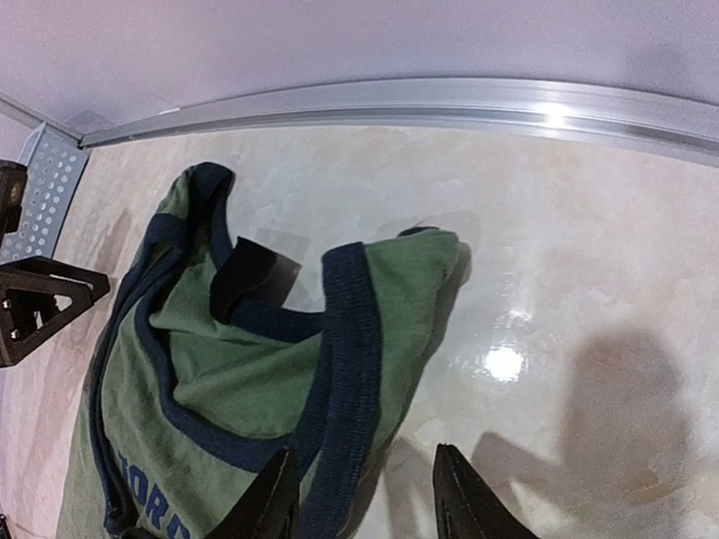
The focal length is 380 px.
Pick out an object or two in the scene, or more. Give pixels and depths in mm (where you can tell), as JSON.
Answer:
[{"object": "navy armhole band", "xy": [355, 372]}, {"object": "metal rail", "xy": [393, 101], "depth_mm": 193}]

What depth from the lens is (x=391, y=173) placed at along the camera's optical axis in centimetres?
17.0

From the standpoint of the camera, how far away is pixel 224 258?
20.2 cm

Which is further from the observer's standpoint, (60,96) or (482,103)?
(60,96)

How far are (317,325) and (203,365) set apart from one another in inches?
3.17

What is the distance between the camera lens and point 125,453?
206 millimetres

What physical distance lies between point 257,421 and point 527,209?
149 mm

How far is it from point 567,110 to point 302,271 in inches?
5.76

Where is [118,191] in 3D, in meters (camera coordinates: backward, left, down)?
(-0.324, 0.242, -0.076)

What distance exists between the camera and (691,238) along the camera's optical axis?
10.1 centimetres

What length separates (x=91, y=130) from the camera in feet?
1.508

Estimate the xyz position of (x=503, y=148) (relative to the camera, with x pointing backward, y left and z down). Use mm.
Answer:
(-146, -59, -49)

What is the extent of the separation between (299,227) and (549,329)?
0.124 m

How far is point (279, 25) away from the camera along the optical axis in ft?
0.597

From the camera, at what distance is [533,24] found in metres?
0.129

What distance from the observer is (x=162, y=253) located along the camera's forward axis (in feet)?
0.709

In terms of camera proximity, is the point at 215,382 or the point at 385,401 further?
the point at 215,382

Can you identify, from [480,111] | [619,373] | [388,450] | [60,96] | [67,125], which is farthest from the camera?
[67,125]
